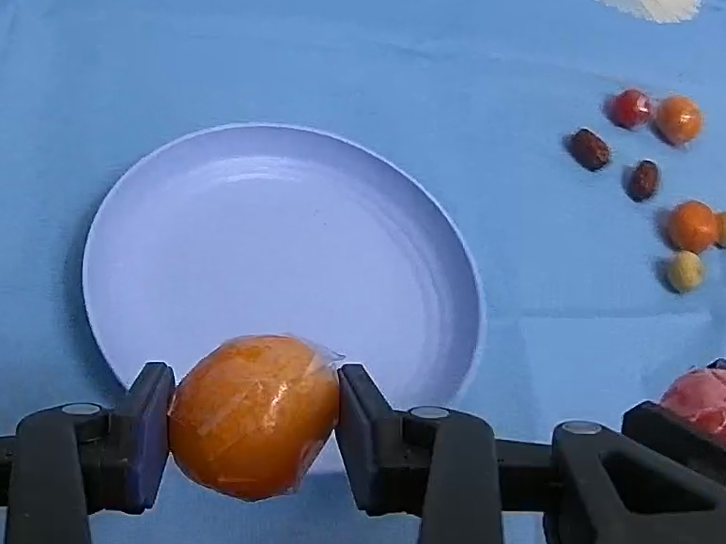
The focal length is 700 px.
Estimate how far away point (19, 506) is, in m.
0.073
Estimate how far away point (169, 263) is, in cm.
34.4
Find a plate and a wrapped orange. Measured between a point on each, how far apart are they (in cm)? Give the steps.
Plate: pixel (186, 223), depth ≈ 36.1 cm
Wrapped orange: pixel (254, 415), depth ≈ 12.6 cm
Gap across the image ≈ 4.8 cm
Depth gap = 36.1 − 12.6 = 23.5 cm
Distance = √(gap across the image² + depth gap²) = √(4.8² + 23.5²) = 24.0 cm
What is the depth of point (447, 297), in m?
0.354
